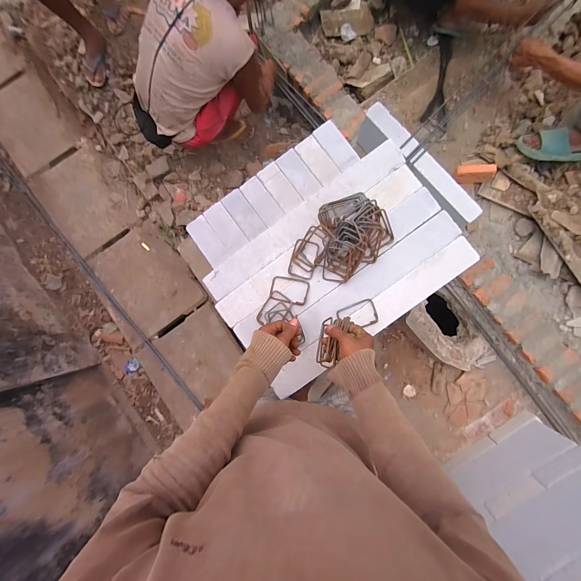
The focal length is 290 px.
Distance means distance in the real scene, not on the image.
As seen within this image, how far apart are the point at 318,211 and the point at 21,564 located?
138.4 cm

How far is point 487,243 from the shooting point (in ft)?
4.193

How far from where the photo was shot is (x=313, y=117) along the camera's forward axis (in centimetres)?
139.5

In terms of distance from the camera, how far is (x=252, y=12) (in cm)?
131.1

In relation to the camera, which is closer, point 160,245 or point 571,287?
point 571,287

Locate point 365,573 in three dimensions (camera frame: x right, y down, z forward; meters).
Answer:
(0.056, 0.211, 0.216)

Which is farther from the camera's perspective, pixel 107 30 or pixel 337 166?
pixel 107 30

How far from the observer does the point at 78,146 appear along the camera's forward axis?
5.309 feet

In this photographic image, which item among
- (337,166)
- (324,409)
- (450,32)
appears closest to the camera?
(324,409)

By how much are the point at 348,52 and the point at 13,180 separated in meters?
1.946

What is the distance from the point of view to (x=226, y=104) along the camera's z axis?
1.109m

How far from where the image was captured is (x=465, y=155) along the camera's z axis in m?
1.309

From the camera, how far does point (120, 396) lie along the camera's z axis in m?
1.601

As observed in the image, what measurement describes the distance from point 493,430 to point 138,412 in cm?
176.0

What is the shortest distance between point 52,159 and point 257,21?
1318 millimetres

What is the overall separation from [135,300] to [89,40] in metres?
1.269

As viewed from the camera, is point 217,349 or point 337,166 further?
point 217,349

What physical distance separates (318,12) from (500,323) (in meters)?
1.631

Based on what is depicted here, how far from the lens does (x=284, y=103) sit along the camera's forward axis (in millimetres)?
1508

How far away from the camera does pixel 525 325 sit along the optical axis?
3.964ft

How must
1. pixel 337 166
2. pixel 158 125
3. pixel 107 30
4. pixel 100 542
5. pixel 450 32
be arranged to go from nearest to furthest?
pixel 100 542 → pixel 337 166 → pixel 158 125 → pixel 450 32 → pixel 107 30

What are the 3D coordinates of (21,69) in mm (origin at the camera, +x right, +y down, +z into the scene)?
(-1569, -1289, 1687)

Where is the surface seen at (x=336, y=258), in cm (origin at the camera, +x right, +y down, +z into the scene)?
(11.2, -7.8, 70.6)
